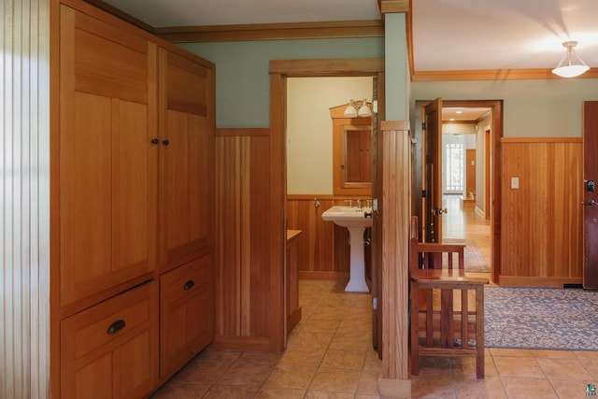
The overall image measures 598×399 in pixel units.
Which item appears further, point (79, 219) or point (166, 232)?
point (166, 232)

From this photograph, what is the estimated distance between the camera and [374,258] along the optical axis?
3537 millimetres

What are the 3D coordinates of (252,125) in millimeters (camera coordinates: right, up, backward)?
(-316, 505, -3559)

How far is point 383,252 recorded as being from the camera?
2.83m

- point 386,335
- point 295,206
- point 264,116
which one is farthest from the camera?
point 295,206

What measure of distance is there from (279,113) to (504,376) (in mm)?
2174

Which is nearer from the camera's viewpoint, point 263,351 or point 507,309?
point 263,351

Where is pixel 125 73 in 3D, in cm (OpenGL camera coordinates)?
(-82, 60, -247)

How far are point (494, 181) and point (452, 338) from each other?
115 inches

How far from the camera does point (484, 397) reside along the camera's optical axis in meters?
2.86

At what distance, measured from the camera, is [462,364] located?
335 centimetres

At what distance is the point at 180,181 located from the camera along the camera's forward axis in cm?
307

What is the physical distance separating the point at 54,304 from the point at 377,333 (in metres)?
2.18

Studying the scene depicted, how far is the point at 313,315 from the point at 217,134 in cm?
186

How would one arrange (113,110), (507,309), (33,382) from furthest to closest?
(507,309) > (113,110) > (33,382)

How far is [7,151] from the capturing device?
201 cm

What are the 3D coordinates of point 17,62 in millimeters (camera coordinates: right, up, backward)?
(-1078, 526, -1992)

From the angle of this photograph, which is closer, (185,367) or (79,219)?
(79,219)

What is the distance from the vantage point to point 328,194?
5.89 m

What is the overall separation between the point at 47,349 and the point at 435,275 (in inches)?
85.2

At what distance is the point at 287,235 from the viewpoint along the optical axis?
3.86 m

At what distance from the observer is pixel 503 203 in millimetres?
5535

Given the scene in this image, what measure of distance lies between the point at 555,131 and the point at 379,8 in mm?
3271
